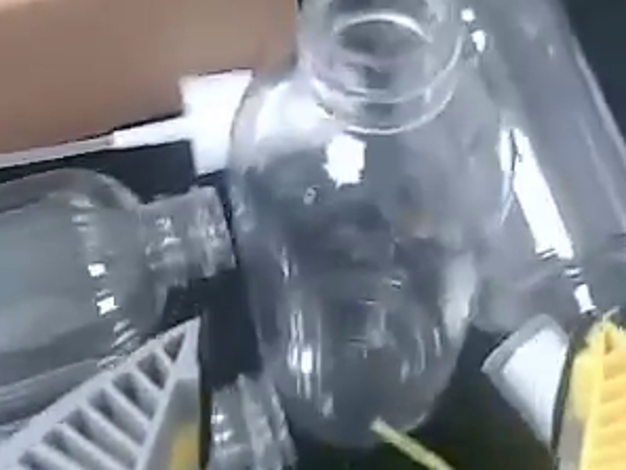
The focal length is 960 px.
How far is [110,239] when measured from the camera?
18.6cm

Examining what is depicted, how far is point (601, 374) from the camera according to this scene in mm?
117

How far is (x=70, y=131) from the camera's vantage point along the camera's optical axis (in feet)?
0.723

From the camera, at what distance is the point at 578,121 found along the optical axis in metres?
0.192

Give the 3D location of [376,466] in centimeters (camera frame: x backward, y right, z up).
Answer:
(-20.3, 1.3, -4.8)

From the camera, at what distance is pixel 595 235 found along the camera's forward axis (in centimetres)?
18.2

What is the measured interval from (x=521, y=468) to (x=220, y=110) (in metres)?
0.098

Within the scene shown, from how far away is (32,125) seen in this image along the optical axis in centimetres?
21.5

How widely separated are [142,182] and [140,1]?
5.0 cm

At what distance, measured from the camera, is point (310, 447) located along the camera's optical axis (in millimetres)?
205

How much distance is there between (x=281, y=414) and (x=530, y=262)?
5.6cm

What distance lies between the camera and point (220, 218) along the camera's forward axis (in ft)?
0.641

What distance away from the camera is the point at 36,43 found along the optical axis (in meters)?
0.193

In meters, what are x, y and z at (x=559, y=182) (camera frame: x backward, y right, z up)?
(-0.187, 0.048, 0.010)

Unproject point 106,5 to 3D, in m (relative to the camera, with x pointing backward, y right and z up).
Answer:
(-0.189, -0.041, 0.046)
